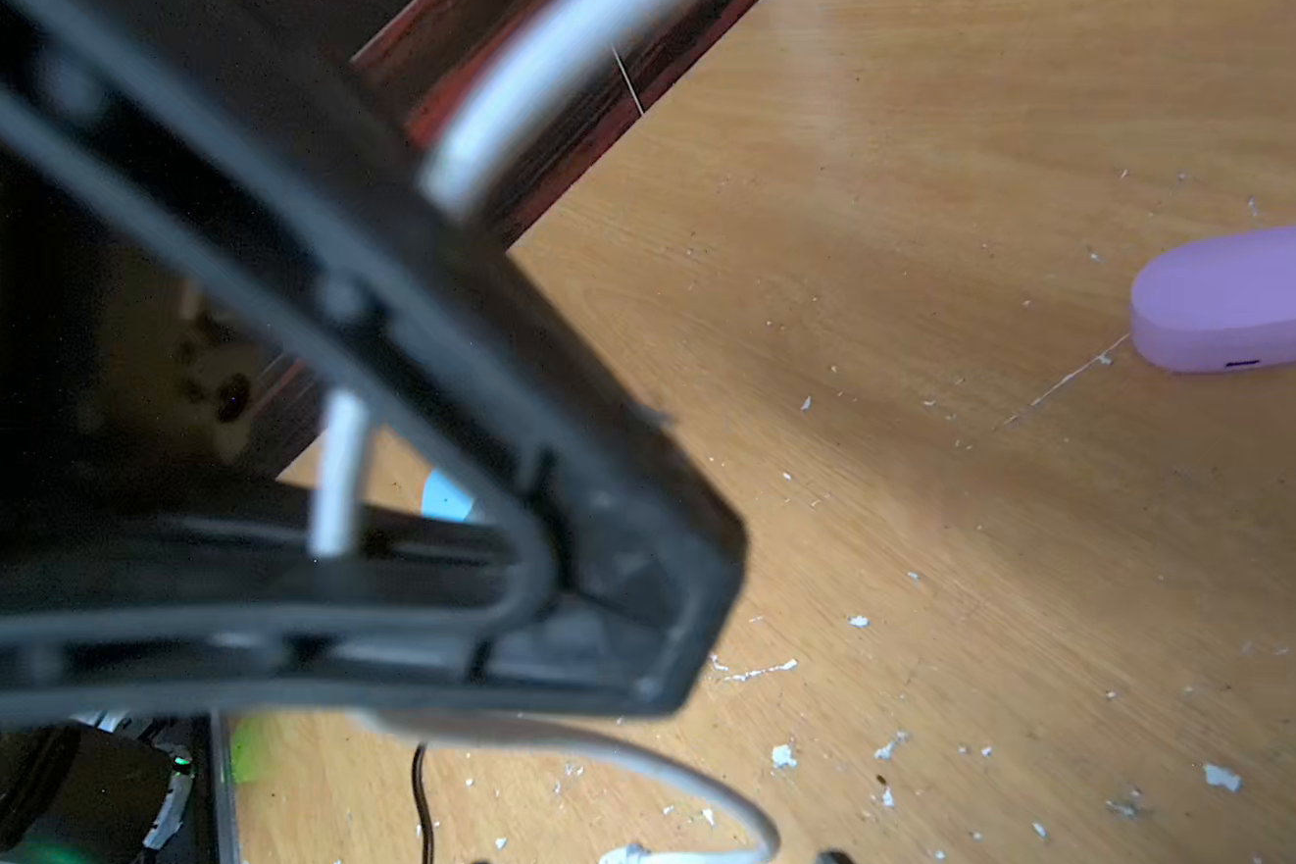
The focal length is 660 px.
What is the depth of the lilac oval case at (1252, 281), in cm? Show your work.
Physical size ~ 4.2 cm
Edge pixels: (1246, 234), (1264, 365)
Apparent size = sqrt((1264 - 1246)**2 + (365 - 234)**2) = 132 px
Depth = focal length * physical size / apparent size = 660 * 4.2 / 132 = 21.0 cm
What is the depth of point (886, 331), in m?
0.306
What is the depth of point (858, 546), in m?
0.254
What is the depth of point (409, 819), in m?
0.290
